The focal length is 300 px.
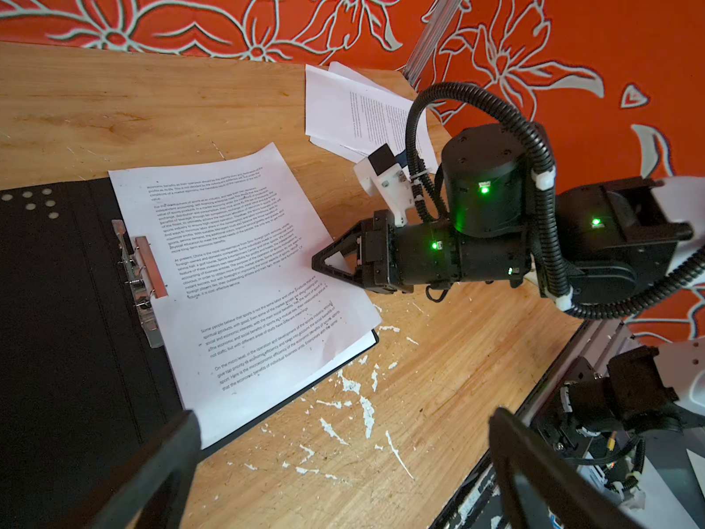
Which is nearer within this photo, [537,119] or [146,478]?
[146,478]

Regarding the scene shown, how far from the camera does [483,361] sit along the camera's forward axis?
0.442 m

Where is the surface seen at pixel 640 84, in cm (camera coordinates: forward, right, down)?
(53.3, 51.1, -30.0)

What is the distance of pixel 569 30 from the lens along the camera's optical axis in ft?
1.911

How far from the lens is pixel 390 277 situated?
0.901ft

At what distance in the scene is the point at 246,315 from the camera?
327mm

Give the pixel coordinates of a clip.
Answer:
(142, 270)

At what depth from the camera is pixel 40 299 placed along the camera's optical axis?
0.258 m

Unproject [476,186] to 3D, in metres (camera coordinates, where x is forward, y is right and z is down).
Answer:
(0.201, 0.083, -0.049)

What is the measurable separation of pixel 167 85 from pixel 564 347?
30.15 inches

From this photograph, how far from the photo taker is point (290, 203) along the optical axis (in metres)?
0.424

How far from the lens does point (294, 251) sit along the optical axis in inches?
15.38

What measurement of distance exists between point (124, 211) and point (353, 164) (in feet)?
1.149

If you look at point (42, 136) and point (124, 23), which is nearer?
point (42, 136)

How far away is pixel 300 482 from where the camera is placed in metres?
0.282

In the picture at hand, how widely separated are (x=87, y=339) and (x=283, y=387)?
182 mm

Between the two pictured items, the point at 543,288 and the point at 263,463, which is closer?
the point at 543,288

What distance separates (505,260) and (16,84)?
1.887 feet
